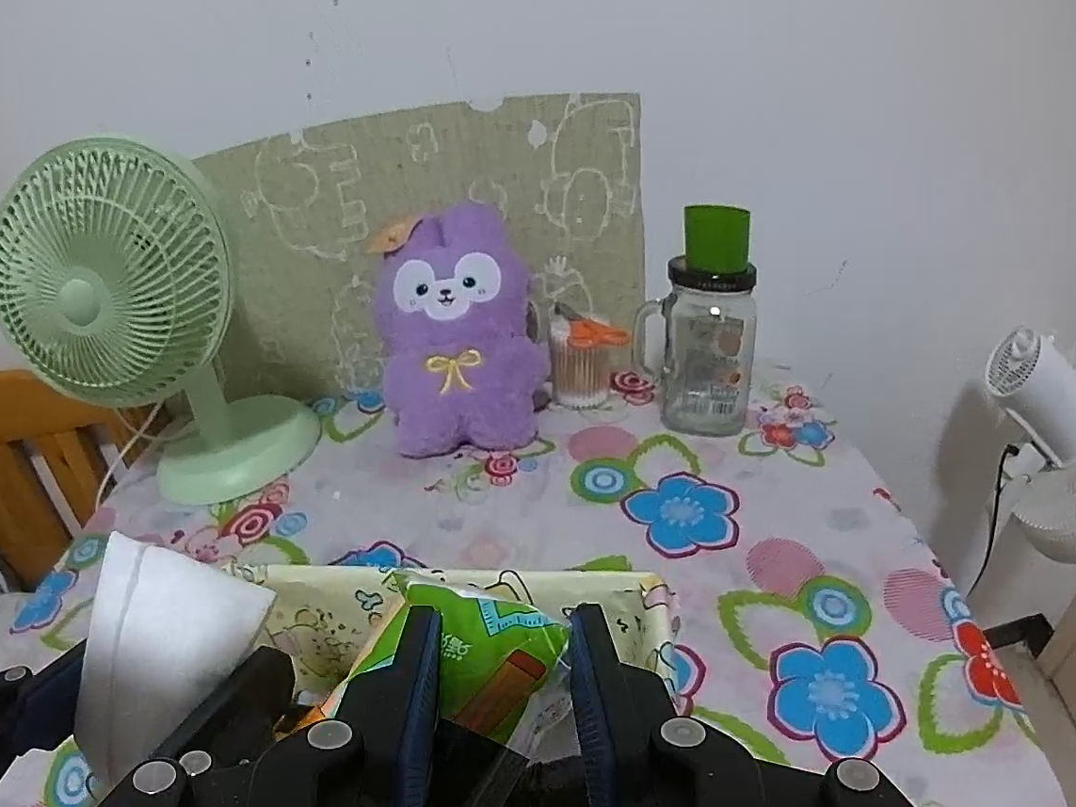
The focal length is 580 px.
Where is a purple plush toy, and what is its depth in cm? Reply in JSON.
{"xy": [463, 374], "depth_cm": 44.7}
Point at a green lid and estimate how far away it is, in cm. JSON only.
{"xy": [714, 230], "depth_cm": 37.6}
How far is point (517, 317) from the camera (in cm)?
46.4
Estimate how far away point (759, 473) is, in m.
0.415
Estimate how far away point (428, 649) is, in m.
0.104
